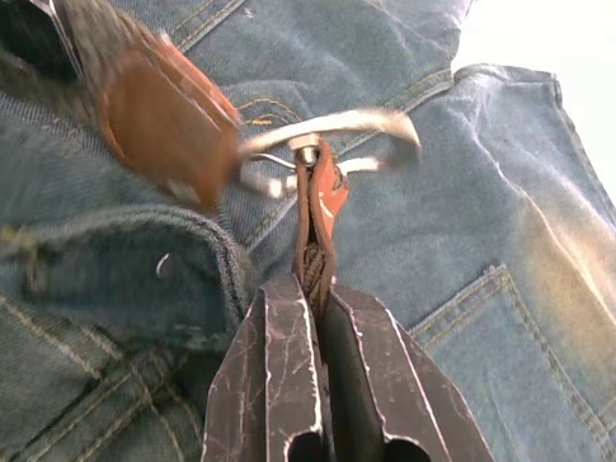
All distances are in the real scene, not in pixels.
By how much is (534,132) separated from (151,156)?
12.65 inches

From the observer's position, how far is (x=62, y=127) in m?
0.112

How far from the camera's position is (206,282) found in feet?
0.379

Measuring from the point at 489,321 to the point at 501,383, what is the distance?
2.7 centimetres

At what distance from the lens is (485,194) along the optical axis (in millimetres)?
260

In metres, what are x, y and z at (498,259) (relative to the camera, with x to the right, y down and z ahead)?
(0.092, 0.014, 0.250)

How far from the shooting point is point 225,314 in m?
0.118

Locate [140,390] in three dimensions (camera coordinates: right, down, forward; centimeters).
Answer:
(-4.5, 4.3, 13.1)

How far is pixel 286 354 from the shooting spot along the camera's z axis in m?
0.070

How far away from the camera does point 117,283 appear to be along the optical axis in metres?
0.116

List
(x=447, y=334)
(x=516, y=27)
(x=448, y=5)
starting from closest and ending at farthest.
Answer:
1. (x=447, y=334)
2. (x=448, y=5)
3. (x=516, y=27)

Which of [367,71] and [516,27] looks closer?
[367,71]

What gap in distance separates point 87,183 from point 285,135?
0.155 feet

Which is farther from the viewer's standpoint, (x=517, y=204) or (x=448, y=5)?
(x=448, y=5)

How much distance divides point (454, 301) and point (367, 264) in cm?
4.8

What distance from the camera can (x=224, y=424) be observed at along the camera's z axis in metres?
0.062

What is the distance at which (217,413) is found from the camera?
0.208 feet

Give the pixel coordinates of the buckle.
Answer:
(329, 140)
